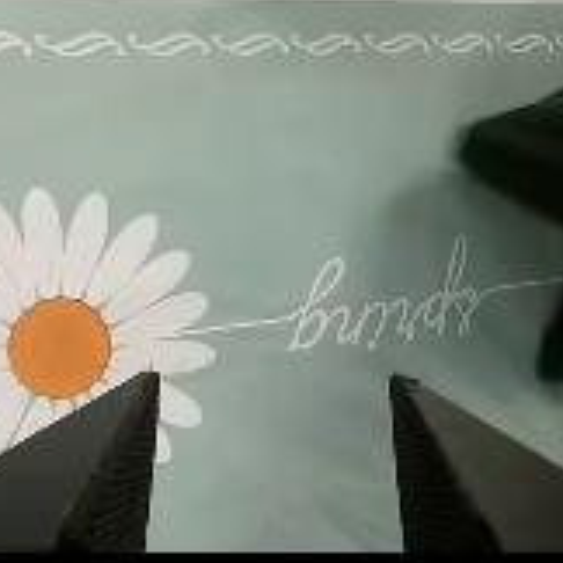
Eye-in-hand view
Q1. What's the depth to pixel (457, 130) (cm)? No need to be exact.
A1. 39 centimetres

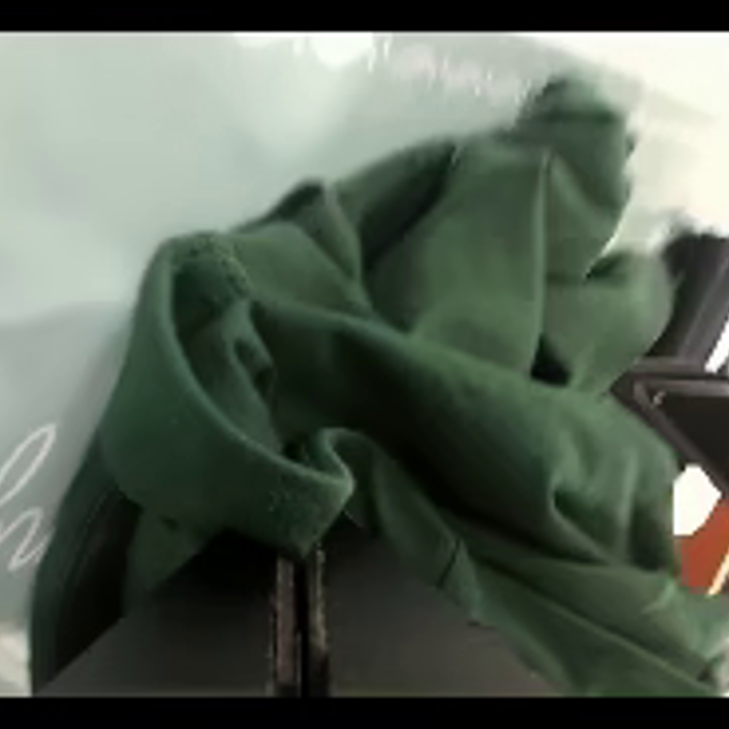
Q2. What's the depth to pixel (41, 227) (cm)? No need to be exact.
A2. 18 centimetres

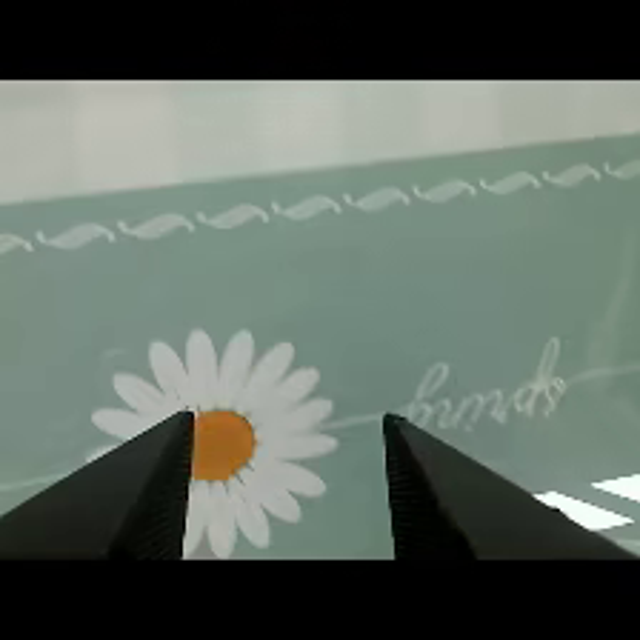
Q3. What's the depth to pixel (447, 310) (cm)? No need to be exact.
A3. 35 centimetres

